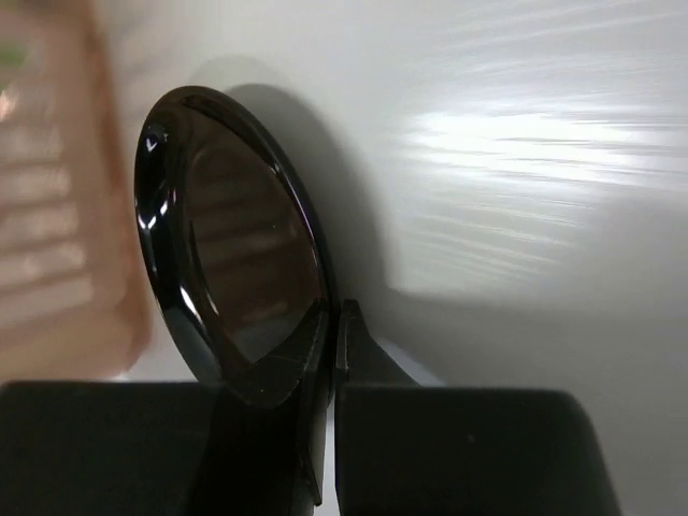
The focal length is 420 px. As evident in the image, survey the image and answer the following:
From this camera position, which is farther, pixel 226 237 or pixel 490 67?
pixel 226 237

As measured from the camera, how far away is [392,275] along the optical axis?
135mm

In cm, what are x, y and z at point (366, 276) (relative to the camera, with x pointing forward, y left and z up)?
(14.4, -0.4, -0.7)

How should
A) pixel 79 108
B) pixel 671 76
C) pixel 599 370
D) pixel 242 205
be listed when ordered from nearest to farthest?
pixel 671 76, pixel 599 370, pixel 242 205, pixel 79 108

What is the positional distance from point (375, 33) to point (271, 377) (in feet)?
0.319

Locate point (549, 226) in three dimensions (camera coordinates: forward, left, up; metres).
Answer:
(0.099, -0.046, 0.007)

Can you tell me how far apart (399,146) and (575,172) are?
0.160 ft

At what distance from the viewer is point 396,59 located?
117mm

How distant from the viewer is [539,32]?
0.298 ft

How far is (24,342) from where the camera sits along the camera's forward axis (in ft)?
0.781

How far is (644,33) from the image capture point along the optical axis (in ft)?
0.258

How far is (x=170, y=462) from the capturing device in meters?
0.030

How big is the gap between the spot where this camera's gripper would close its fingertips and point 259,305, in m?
0.043

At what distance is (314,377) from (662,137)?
81 mm

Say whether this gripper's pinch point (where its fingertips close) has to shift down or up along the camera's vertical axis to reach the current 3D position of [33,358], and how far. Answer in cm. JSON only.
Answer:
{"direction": "down", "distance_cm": 4.2}

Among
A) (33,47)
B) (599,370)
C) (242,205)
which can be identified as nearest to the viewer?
(599,370)

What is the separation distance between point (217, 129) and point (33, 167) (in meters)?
0.138

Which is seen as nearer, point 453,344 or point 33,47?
point 453,344

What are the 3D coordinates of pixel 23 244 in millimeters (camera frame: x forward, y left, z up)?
(229, 181, 6)

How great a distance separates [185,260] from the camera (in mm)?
208

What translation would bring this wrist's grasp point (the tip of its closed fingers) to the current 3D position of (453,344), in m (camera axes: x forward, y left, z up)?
(-0.024, -0.035, -0.007)

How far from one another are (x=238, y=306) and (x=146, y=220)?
7.1 cm

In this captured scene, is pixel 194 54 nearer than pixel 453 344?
No

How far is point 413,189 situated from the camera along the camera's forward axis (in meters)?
0.123

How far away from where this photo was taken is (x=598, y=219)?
3.59 inches

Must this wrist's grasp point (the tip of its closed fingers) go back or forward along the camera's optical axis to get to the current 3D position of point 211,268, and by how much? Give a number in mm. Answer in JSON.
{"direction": "forward", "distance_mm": 48}

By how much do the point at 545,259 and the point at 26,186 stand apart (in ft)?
0.848
